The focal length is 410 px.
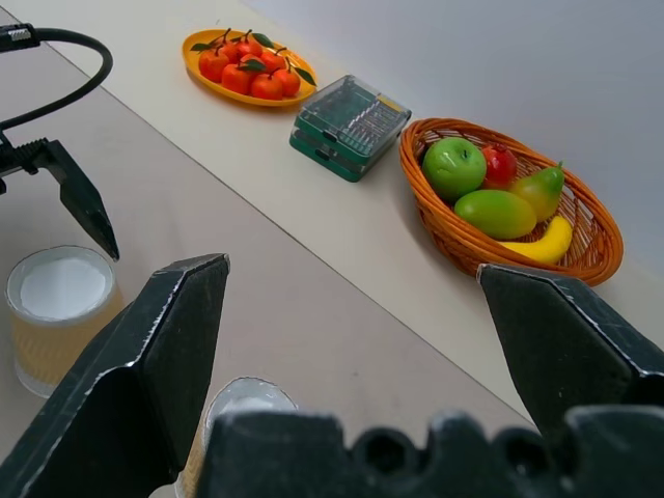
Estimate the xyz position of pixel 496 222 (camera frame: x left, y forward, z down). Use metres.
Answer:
(-0.191, 0.461, -0.028)

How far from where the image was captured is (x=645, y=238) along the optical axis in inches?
22.86

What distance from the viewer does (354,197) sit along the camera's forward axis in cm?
49.4

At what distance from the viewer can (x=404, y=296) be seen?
1.359 feet

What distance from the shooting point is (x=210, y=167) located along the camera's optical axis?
447mm

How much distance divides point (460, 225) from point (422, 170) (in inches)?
4.62

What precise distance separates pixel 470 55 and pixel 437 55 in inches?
2.04

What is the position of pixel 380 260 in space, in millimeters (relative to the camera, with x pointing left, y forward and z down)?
(-56, 437, 14)

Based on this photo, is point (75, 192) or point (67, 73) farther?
point (67, 73)

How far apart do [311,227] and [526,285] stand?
14.22 inches

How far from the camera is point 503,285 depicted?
9.1 cm

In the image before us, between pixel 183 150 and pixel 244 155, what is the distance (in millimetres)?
69

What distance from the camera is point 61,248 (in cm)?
23.8

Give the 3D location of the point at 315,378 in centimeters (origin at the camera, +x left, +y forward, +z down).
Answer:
(0.9, 32.5, 10.4)

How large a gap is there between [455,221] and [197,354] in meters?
0.38

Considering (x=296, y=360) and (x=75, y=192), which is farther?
(x=296, y=360)

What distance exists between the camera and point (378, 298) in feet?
1.32

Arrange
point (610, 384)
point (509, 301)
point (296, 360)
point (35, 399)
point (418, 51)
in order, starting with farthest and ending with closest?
point (418, 51)
point (296, 360)
point (35, 399)
point (509, 301)
point (610, 384)

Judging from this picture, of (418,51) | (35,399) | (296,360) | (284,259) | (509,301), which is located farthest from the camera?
(418,51)

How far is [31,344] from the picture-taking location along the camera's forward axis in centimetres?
22.0

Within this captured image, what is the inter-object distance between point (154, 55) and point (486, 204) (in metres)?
0.48

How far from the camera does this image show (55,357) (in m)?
0.23

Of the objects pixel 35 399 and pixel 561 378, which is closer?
pixel 561 378
